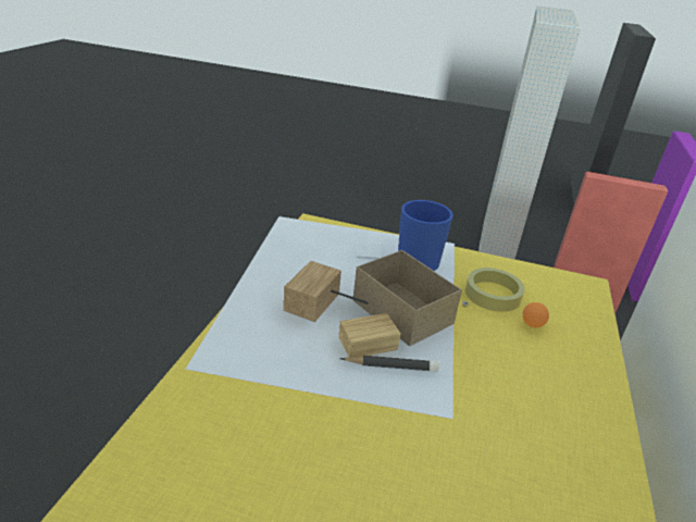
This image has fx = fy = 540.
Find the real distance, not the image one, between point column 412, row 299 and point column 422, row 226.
12.3 cm
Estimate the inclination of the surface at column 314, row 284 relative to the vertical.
90°
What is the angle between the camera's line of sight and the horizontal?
32°
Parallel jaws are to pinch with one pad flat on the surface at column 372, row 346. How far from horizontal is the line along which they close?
0°
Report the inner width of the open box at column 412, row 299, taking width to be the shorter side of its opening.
9.3 cm
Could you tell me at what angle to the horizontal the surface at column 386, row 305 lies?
90°
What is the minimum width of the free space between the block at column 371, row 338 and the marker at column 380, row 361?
0.5 cm
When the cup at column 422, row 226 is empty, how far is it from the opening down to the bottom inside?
9.7 cm
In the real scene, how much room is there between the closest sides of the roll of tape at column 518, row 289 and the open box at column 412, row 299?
7.1 cm
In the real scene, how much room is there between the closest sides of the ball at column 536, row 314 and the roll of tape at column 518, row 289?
2.2 cm
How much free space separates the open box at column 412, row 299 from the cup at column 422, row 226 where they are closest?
4.3 cm
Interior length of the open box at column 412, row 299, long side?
12.9 cm
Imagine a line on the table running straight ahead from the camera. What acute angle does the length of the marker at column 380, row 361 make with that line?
89°
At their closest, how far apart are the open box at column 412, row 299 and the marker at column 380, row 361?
3.8 cm
